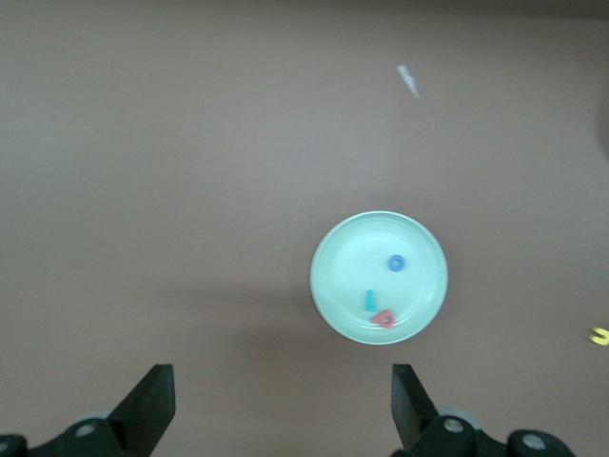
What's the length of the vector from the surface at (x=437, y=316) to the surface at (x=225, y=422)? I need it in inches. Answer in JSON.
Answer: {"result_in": 14.6}
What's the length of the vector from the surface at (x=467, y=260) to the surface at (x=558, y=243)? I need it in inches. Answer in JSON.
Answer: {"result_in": 5.5}
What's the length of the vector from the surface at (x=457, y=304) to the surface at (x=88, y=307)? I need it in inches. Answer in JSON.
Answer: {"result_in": 22.5}
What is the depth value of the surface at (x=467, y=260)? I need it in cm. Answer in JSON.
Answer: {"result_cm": 56.0}
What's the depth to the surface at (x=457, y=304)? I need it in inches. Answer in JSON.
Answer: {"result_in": 22.2}
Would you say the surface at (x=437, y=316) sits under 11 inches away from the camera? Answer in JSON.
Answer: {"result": false}
